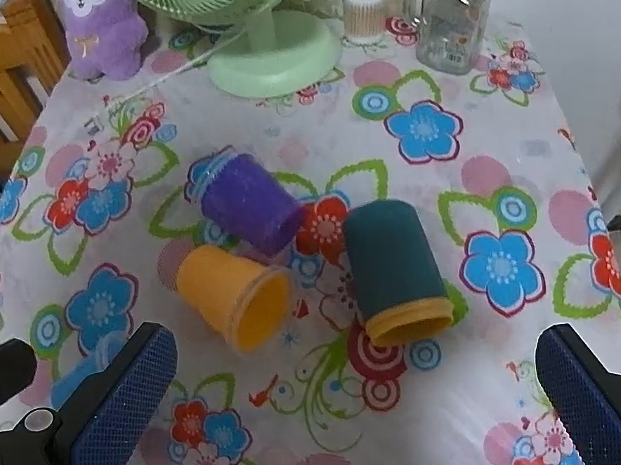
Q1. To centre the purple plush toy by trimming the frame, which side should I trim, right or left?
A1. Right

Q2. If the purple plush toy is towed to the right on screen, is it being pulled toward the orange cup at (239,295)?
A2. Yes

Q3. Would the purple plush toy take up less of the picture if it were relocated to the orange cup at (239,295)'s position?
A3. No

